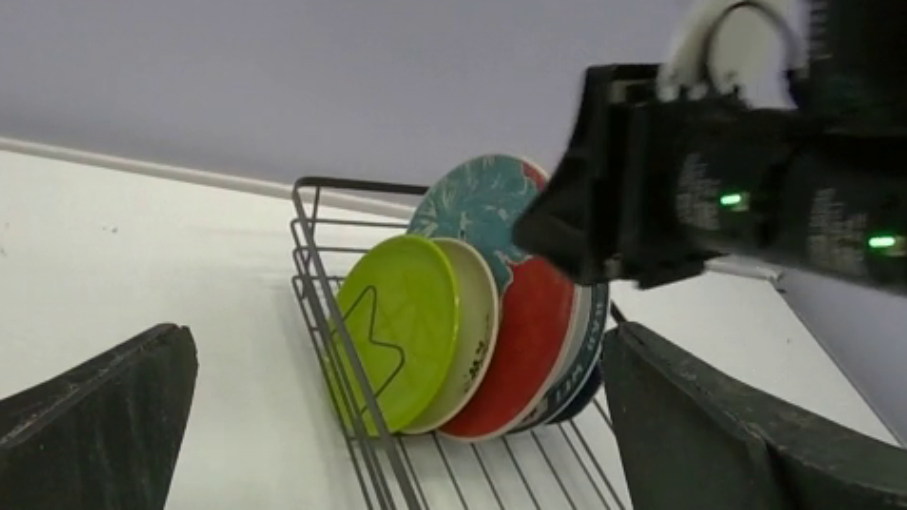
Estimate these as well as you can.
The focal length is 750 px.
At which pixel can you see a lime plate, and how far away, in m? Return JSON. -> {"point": [394, 332], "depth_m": 0.546}
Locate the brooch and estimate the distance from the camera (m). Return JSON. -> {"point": null, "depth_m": null}
